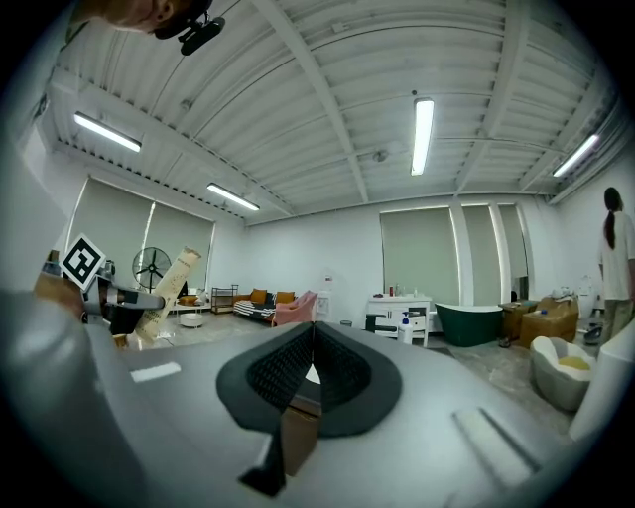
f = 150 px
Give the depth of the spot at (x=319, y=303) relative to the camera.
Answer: Around 275 centimetres.
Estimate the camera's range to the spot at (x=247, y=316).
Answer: Around 308 centimetres.
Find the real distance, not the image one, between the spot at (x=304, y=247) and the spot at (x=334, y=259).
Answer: Around 82 centimetres.
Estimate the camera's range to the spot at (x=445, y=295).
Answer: Around 220 centimetres.
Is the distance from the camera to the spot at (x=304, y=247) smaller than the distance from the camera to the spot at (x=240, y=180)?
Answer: No.
